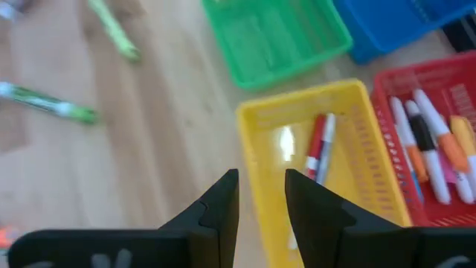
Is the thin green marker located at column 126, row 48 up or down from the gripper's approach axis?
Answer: You'd move up.
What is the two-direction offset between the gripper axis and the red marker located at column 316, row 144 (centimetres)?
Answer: Move the gripper 7 cm to the right and 4 cm down.
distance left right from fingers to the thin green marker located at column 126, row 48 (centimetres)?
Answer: Just about 14 cm to the left.
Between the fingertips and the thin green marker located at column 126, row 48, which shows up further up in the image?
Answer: In the image, the thin green marker located at column 126, row 48 appears further up.
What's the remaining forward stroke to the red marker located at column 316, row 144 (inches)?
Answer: 5 in more.
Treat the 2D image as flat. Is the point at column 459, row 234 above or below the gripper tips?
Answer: The point at column 459, row 234 appears below the gripper tips in the 2D image.
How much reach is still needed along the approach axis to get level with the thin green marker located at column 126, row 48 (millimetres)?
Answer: 198 mm.
